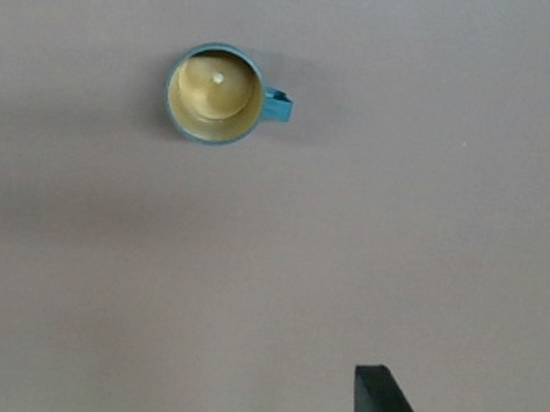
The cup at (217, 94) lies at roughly 60.6 cm from the camera.
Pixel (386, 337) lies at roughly 70.0 cm from the camera.
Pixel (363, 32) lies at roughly 60.4 cm from the camera.
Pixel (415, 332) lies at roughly 70.0 cm from the camera.
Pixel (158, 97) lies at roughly 61.1 cm from the camera.
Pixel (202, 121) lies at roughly 60.5 cm from the camera.
